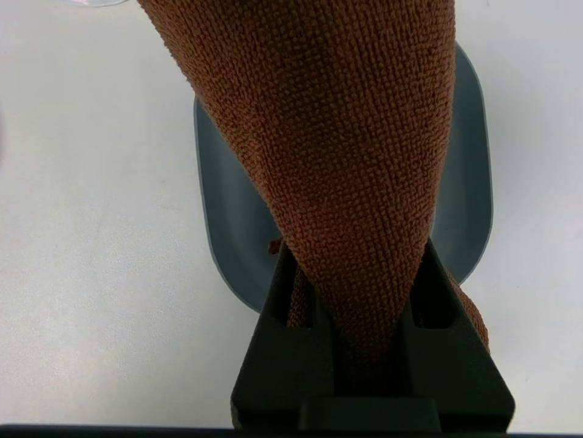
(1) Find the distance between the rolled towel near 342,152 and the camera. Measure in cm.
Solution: 6.5 cm
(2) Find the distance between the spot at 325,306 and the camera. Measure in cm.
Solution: 7.8 cm
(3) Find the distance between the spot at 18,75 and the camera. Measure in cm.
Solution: 17.3 cm
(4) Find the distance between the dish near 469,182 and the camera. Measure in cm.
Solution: 19.4 cm
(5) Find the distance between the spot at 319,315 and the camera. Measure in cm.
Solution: 7.7 cm
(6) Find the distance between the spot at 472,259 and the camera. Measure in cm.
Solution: 18.8 cm
